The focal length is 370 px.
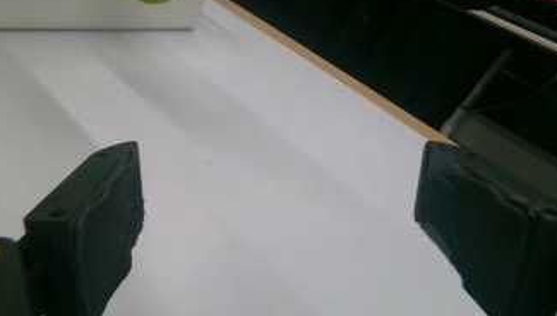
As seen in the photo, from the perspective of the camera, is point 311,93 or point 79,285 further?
point 311,93

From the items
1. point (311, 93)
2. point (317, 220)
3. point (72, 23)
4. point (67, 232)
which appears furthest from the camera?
point (311, 93)

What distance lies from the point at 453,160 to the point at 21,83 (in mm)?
288

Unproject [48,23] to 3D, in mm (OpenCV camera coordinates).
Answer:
(-211, -124, 319)

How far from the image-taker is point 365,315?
21.6 centimetres

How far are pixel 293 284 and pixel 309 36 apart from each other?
154.9 centimetres

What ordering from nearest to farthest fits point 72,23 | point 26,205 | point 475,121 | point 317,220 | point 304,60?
point 26,205, point 317,220, point 72,23, point 304,60, point 475,121

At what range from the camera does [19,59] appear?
0.908 feet

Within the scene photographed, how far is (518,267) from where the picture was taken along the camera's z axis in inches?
2.87

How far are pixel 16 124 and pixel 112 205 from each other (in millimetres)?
205

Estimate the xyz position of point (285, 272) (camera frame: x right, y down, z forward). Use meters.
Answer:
(0.003, 0.065, 0.216)

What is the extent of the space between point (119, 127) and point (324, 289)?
0.573 ft

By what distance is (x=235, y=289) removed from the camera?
19.5 cm

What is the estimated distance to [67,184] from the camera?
0.069m

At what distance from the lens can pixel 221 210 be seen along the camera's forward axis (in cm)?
23.5

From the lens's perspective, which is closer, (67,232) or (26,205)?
(67,232)

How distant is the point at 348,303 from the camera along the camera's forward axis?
217mm

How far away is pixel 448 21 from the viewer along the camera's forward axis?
1.061m

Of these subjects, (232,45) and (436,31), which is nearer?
(232,45)

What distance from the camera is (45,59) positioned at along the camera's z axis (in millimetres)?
290

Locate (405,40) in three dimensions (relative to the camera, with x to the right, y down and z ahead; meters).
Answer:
(0.602, -0.563, 1.809)

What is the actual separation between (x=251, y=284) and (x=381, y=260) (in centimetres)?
9.8

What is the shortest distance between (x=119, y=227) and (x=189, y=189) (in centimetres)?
16.4
